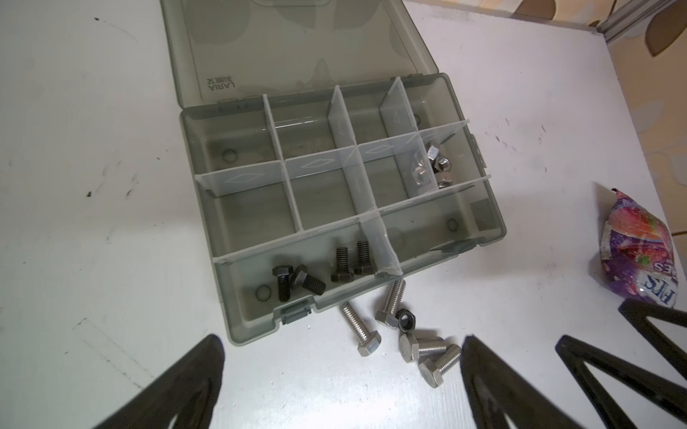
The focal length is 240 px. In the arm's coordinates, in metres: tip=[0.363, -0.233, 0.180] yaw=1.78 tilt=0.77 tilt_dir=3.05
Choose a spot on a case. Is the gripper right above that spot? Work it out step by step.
Case: at (495, 222)
Where the gripper would land: (304, 313)
Gap right in the image ≈ 0.215 m
Gap up in the image ≈ 0.085 m
Image right, in the arm's axes = (cos(yaw), sin(yaw)) = (cos(1.78), sin(1.78)) = (-0.208, 0.978)
Image up, in the arm's axes = (-sin(yaw), cos(yaw)) = (-0.978, -0.208)
Move = gap right · image right + gap up · image up = 0.215 · (-0.208, 0.978) + 0.085 · (-0.978, -0.208) = (-0.128, 0.193) m
Goal = tip + move = (0.363, -0.233) + (-0.128, 0.193) = (0.235, -0.040) m
Length of the move = √((-0.128)² + 0.193²) = 0.232 m
Lined up (within 0.02 m)? 0.232 ≥ 0.02, so no
